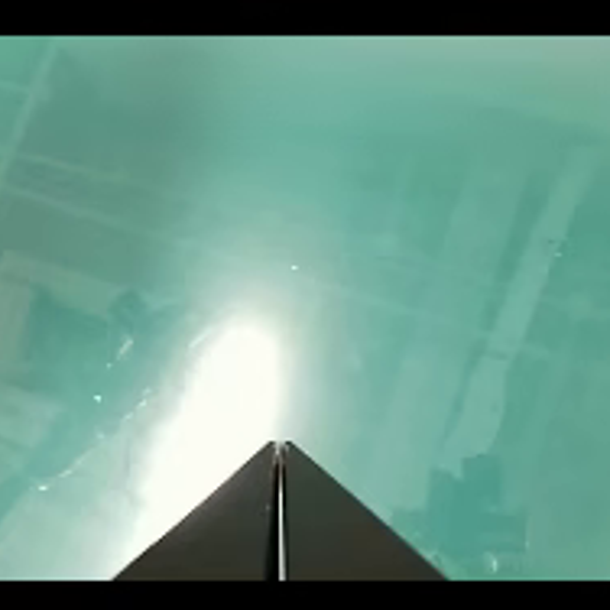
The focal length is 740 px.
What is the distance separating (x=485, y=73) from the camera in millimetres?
453

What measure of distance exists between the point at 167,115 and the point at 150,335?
0.479ft

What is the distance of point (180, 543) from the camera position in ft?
0.37

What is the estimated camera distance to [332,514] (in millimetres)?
125

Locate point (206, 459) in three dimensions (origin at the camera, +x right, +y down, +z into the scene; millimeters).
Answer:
(-55, 86, 409)

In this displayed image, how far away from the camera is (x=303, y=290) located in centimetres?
43.2

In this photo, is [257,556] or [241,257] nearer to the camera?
[257,556]

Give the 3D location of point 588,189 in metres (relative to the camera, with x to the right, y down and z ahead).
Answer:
(0.154, -0.062, 0.428)

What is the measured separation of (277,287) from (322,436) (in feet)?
0.30

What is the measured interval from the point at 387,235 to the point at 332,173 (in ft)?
0.17

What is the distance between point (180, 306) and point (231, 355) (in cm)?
4.4

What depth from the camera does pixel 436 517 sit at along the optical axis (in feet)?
1.27

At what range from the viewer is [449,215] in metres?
0.43

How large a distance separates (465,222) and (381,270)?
0.05 meters

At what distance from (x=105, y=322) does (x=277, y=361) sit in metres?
0.11

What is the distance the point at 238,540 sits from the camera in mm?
114

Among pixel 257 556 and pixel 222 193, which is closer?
pixel 257 556

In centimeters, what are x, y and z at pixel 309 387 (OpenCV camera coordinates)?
(0.3, 4.6, 41.4)

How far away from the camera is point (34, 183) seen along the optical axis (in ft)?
1.56

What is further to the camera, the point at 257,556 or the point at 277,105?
the point at 277,105

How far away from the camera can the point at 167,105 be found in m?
0.48
